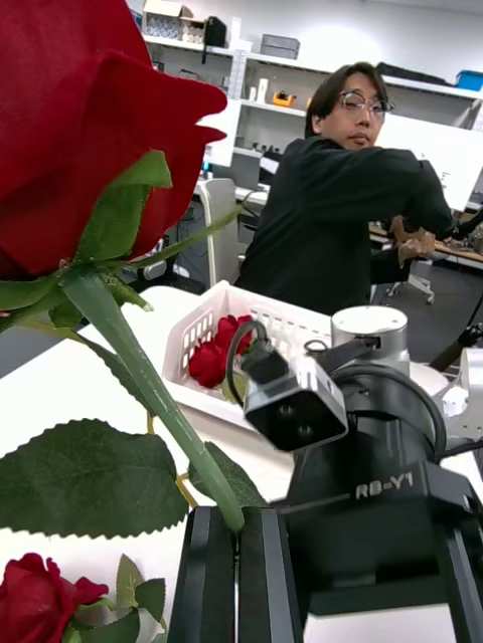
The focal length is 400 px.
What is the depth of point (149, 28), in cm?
515.1
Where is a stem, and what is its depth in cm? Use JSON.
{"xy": [91, 295], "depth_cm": 8.0}
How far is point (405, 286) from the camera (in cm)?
396.7
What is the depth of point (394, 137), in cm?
230.3
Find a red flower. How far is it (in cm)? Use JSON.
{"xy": [30, 601], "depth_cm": 28.8}
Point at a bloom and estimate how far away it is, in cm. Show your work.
Pixel: (208, 365)
Opposite edges: (207, 342), (207, 387)
Span in pixels = 387 - 342 = 45 px
Real span ~ 7.4 cm
Distance from the camera = focal length * real span / span in pixels = 400 * 7.4 / 45 = 65.8 cm
